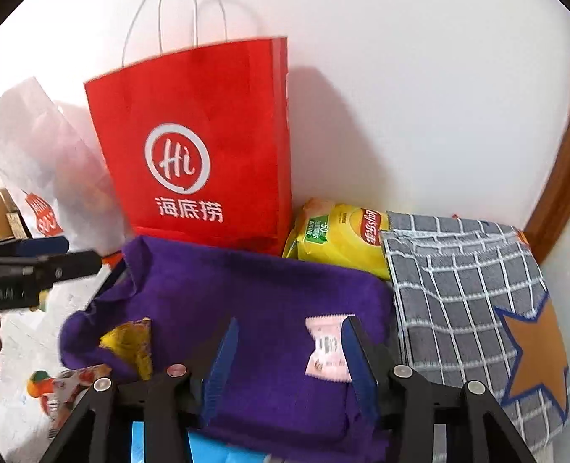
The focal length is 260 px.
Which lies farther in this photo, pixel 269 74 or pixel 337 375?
pixel 337 375

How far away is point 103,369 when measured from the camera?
0.166m

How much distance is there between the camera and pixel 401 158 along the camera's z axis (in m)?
0.329

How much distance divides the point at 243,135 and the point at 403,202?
0.878 feet

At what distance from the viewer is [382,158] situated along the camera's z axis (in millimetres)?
335

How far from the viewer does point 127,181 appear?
0.283 m

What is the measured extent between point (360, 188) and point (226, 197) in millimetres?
201

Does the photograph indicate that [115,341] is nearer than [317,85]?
Yes

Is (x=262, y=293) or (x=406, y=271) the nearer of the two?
(x=406, y=271)

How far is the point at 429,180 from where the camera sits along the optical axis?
0.340 metres

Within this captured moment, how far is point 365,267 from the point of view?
0.301 metres

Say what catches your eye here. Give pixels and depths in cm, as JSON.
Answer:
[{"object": "yellow packet", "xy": [129, 343], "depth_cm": 19.2}, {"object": "yellow chips bag", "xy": [339, 234], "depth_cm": 32.1}, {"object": "grey checked cloth", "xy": [465, 297], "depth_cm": 25.2}]

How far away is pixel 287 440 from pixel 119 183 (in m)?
0.348

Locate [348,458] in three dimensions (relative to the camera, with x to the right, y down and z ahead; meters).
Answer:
(0.048, 0.168, 0.134)

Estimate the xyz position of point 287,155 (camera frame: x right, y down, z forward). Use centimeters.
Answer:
(0.3, -9.1, 30.2)

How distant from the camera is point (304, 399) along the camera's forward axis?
0.656 feet

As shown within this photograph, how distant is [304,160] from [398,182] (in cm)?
14.1

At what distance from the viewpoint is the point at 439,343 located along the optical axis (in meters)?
0.202
